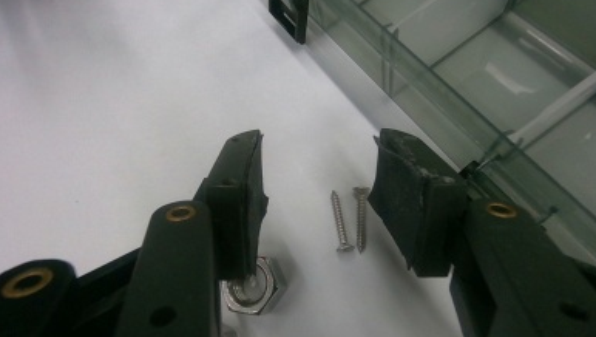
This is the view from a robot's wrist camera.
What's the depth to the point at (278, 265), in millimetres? Close to 129 mm.
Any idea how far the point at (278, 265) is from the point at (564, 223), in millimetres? About 90 mm.
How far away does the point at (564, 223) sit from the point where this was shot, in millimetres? Roughly 84 mm.
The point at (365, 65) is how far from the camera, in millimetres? Maybe 140 mm.
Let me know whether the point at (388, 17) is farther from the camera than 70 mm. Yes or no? Yes.
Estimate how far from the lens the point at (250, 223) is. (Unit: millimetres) Around 82 mm.
